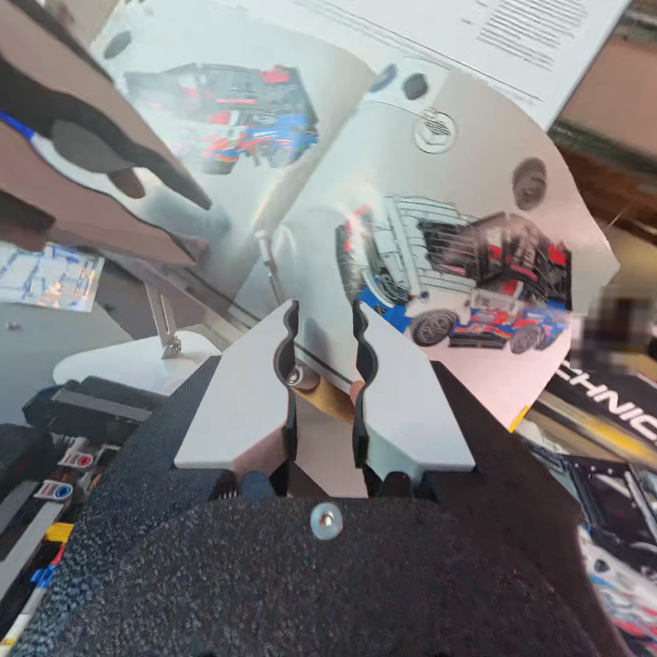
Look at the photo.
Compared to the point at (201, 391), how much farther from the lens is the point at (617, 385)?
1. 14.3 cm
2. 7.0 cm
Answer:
1
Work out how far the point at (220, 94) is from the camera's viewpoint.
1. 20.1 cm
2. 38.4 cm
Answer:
1
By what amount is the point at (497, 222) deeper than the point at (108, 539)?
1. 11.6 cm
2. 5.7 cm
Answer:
1
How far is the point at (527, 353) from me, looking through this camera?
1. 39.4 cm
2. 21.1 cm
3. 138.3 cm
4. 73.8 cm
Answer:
2
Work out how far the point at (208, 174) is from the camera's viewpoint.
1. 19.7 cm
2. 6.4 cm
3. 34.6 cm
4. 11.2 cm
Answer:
1
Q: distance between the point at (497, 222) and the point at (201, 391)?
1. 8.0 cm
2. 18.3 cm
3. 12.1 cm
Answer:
2
